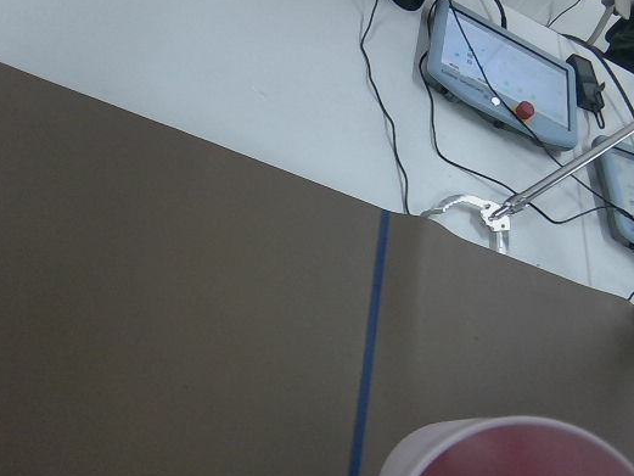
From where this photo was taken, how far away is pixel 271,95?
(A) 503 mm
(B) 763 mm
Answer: B
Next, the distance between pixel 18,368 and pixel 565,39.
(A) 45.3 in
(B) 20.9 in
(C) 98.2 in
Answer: A
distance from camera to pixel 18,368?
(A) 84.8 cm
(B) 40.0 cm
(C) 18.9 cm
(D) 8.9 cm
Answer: B
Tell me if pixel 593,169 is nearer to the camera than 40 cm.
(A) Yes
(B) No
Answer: B
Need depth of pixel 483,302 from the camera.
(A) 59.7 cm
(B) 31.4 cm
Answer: A
